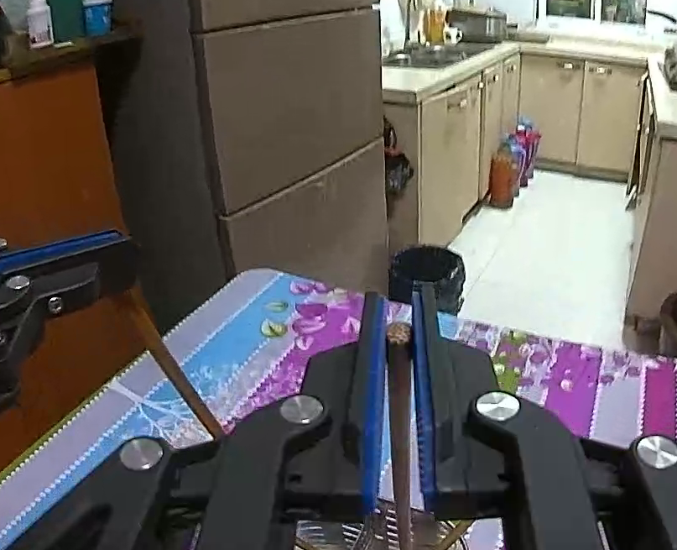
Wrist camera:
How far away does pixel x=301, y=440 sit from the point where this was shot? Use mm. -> around 77 mm
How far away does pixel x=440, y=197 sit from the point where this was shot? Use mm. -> around 2021 mm
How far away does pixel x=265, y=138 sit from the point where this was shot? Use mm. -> around 971 mm
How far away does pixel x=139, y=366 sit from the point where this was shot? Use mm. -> around 654 mm
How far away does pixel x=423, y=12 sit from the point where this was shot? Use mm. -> around 2574 mm
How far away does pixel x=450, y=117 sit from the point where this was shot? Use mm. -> around 1885 mm
